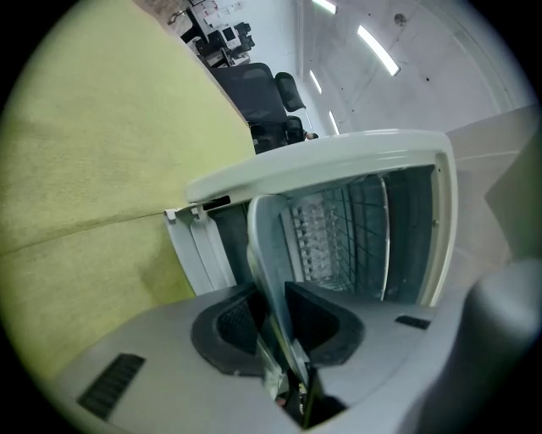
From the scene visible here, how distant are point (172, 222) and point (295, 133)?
1405 mm

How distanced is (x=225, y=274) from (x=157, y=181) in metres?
0.103

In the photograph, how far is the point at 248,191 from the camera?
89mm

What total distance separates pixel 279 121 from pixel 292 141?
59.9 centimetres

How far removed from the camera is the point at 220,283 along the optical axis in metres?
0.101

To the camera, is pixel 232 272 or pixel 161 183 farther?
pixel 232 272

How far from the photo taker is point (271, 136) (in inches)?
48.27

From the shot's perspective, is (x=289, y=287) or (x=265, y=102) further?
(x=265, y=102)

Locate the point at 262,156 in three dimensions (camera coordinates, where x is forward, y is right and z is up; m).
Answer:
(0.078, -0.006, 0.040)

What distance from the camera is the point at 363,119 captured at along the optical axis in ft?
8.747

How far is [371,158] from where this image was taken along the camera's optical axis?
69 millimetres

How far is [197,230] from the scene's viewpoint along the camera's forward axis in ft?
0.302

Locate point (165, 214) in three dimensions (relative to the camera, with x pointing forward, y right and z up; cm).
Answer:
(6.6, -6.6, 0.2)

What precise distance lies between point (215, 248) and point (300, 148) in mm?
102

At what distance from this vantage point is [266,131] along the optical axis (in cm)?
118.5

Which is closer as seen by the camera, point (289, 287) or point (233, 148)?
point (289, 287)

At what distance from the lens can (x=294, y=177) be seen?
82 millimetres

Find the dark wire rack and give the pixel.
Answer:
(361,224)
